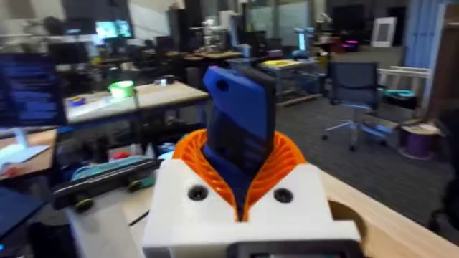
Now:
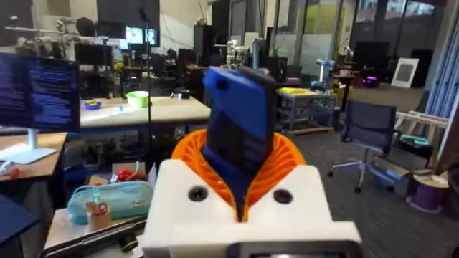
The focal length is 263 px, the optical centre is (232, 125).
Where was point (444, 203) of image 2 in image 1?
[434, 149]
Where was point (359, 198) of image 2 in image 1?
[355, 156]
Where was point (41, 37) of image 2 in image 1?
[10, 42]
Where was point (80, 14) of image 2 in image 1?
[46, 14]
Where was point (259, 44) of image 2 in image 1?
[236, 22]
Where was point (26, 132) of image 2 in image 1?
[15, 134]
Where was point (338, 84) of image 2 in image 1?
[320, 51]
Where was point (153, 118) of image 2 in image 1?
[141, 106]
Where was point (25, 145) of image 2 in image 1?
[17, 145]
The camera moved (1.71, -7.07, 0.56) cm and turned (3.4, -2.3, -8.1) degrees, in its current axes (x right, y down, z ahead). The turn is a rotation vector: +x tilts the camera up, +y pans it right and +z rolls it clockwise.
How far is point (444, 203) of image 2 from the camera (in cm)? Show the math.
Match in image 1: (434, 149)
Lens distortion: small
With the camera's turn undone = (434, 149) rotated by (-3.4, 2.3, 8.1) degrees = (447, 196)
Parallax in y = 196 − 203 = -7 px, too small to triangulate
Depth by eye ≈ 212.6 cm
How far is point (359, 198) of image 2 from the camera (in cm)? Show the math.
Match in image 1: (355, 156)
Lens distortion: small
With the camera's turn undone = (355, 156) rotated by (-3.4, 2.3, 8.1) degrees = (363, 191)
Parallax in y = 191 − 198 = -7 px, too small to triangulate
Depth by eye ≈ 229.0 cm
